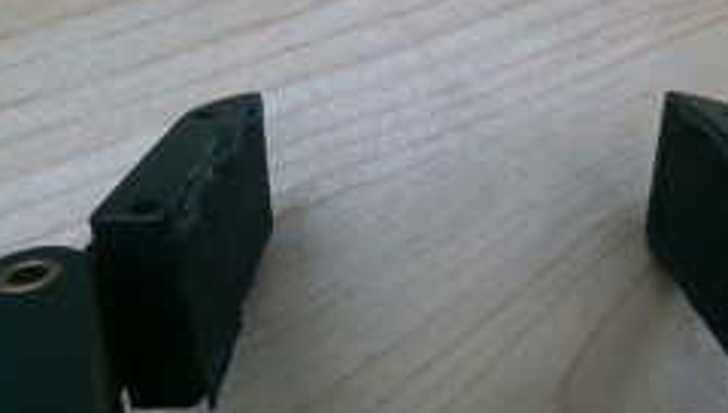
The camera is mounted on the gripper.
Find the distance between the spot at (617, 396) and the camera. In millimeters, please. Answer in JSON.
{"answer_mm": 97}

Depth reading at the spot at (650, 144)? In millimeters, please. Answer in JSON.
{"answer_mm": 111}

How far back from the lens is the spot at (141, 116)? In millimeters, please. Answer in JSON.
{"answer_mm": 119}

Depth estimate for the spot at (514, 317), please. In millimeters, please. Answer in JSON.
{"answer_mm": 102}

I'd like the distance from the camera to the spot at (429, 7). In millimeters, please. Answer in JSON.
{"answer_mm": 124}

